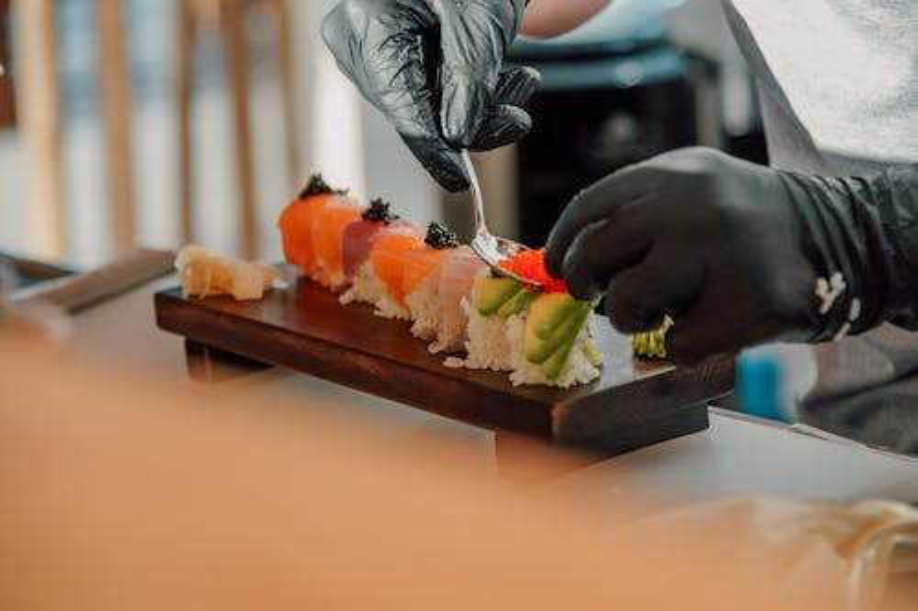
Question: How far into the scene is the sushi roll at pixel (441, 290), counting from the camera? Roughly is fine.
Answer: 41 inches.

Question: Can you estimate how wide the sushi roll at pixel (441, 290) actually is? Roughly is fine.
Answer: 2 inches.

